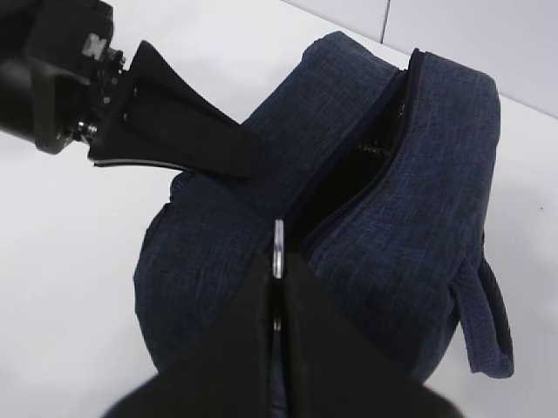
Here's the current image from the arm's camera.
Q: I want to know how far pixel (387, 46) is from the camera. Answer in a sentence.
A: Pixel (387, 46) lies at roughly 56.1 centimeters from the camera.
Q: I want to know how far pixel (197, 382) is from the camera. Answer in a sentence.
A: Pixel (197, 382) lies at roughly 6.3 centimeters from the camera.
Q: I want to know how far pixel (346, 343) is from the camera. Answer in a sentence.
A: Pixel (346, 343) lies at roughly 7.5 centimeters from the camera.
Q: I want to know how far pixel (199, 12) is from the camera. Answer in a sentence.
A: Pixel (199, 12) lies at roughly 62.5 centimeters from the camera.
